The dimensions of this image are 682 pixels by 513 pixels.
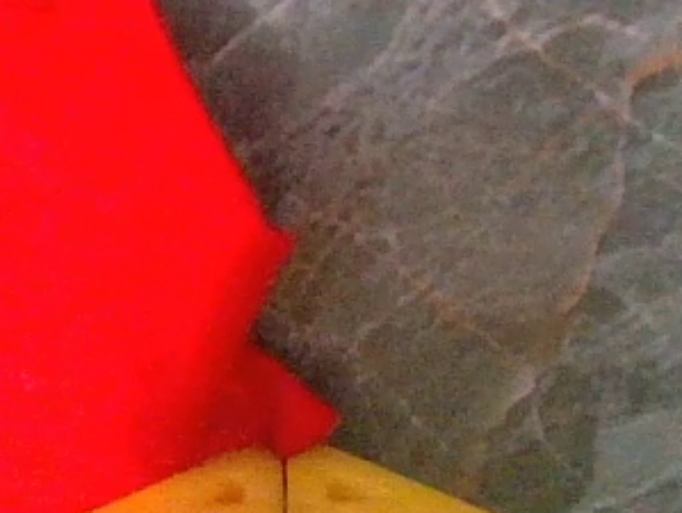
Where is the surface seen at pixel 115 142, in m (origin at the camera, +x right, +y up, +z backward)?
(-0.020, 0.010, -0.076)

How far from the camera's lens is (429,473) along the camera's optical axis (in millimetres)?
94

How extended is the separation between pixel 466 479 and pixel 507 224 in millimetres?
29

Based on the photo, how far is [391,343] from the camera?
0.290 ft

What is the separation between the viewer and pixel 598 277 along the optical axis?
81 millimetres

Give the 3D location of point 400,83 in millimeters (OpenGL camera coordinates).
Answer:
(5, 15, -76)

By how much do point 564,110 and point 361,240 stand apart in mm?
22

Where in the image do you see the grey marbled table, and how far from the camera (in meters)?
(644, 71), 0.072 meters

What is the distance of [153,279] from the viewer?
8.0 centimetres

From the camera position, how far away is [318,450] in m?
0.090

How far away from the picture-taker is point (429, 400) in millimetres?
90

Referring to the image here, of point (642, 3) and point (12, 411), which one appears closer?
point (642, 3)

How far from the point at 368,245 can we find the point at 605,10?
2.9 centimetres

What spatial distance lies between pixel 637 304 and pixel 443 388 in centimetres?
2.0

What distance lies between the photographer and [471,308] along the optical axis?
0.279ft

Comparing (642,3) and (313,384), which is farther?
(313,384)

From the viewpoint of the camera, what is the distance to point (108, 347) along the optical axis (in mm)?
84
